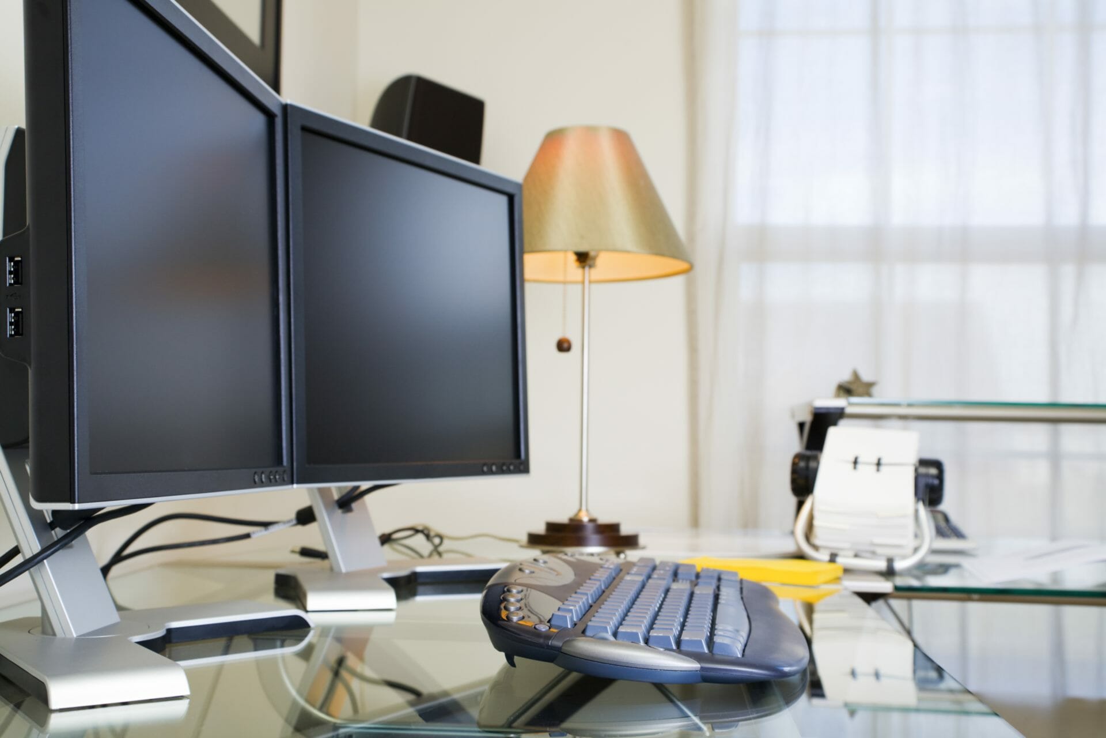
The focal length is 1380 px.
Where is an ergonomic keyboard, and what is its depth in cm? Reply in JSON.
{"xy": [641, 620], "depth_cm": 96.6}
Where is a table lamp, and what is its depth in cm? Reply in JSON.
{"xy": [602, 245], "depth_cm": 182.6}
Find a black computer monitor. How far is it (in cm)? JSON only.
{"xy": [402, 311], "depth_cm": 135.7}
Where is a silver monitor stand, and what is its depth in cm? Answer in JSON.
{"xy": [364, 562], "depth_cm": 137.0}
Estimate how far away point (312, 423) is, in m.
1.24
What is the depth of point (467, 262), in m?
1.45
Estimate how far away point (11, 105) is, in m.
1.26
